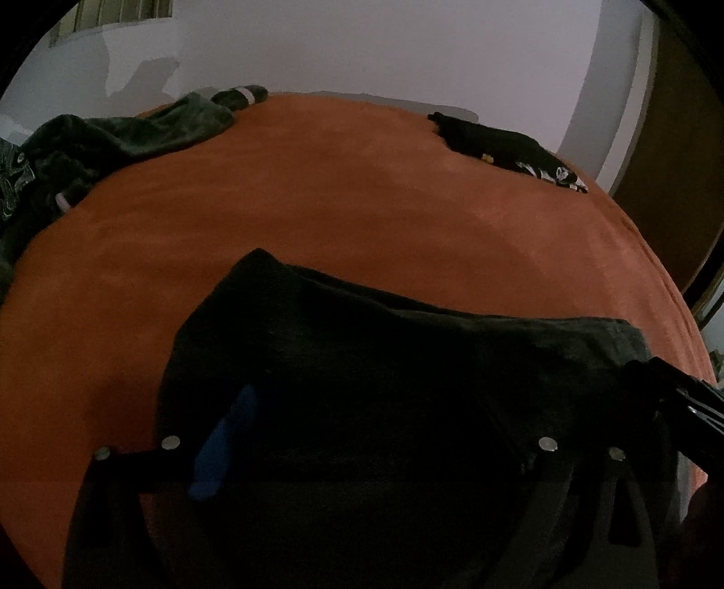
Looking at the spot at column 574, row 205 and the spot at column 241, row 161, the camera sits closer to the spot at column 241, row 161.
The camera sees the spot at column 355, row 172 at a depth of 270 mm.
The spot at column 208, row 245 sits 178 mm from the camera.
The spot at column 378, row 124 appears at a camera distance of 414 mm.
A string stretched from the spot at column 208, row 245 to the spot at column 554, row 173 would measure 587 mm.
